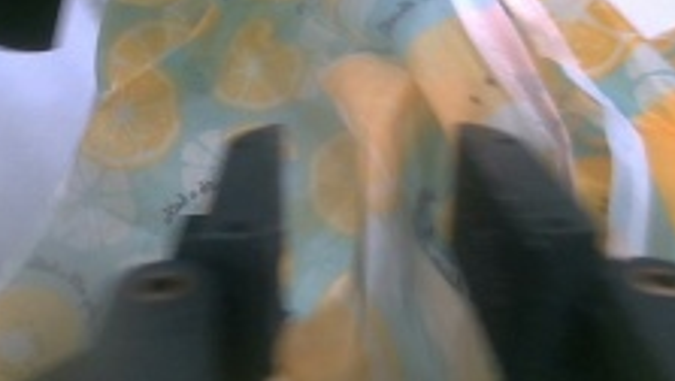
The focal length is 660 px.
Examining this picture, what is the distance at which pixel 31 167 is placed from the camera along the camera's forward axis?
0.347 meters

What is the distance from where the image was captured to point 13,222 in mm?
328

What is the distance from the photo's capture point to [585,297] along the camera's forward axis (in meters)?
0.080

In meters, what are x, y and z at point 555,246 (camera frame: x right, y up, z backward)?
(0.025, -0.006, -0.079)

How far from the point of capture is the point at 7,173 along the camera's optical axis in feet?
1.141

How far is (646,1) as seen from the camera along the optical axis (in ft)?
1.113

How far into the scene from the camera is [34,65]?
15.58 inches

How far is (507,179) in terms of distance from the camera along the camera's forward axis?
3.55 inches

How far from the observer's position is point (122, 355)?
6.2cm

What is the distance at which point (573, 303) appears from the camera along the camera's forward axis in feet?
0.262
